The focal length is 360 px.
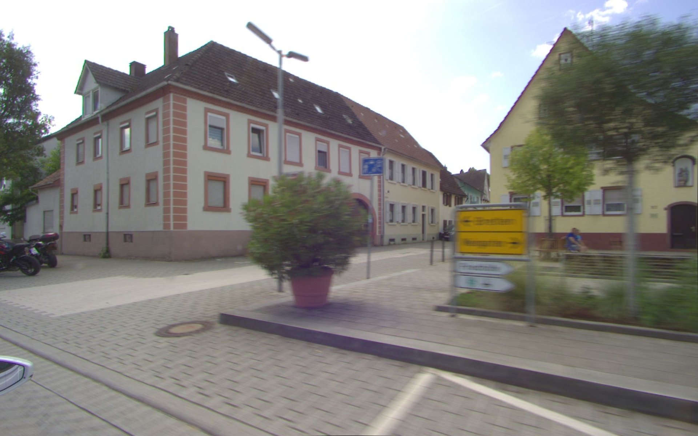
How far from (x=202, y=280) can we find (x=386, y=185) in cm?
1831

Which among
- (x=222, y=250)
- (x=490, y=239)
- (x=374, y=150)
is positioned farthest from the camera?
(x=374, y=150)

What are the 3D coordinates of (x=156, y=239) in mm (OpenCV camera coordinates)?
(-8494, 656, 15712)

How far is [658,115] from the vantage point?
14.1 ft

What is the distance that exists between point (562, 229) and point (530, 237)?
778 inches

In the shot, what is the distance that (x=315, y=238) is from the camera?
16.7 feet

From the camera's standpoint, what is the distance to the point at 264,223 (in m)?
5.55

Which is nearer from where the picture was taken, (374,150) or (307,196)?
(307,196)

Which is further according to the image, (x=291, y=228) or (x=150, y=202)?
(x=150, y=202)

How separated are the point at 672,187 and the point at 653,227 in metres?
2.17

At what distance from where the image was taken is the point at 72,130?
20962mm

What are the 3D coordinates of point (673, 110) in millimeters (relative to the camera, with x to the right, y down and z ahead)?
(3655, -1242, 4024)

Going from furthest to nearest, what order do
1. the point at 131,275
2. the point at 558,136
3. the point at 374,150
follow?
the point at 374,150 > the point at 131,275 > the point at 558,136

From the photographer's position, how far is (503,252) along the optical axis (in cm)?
472

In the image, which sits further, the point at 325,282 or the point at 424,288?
the point at 424,288

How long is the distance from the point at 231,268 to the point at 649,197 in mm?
21543

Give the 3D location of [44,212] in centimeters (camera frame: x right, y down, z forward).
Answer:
(-2040, -77, 2389)

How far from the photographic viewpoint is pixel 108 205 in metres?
18.3

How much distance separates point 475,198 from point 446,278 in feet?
154

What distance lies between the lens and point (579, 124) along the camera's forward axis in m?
4.98

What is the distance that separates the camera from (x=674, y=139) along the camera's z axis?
14.4ft

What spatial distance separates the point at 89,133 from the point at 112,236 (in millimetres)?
6275

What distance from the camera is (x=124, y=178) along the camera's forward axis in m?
17.5
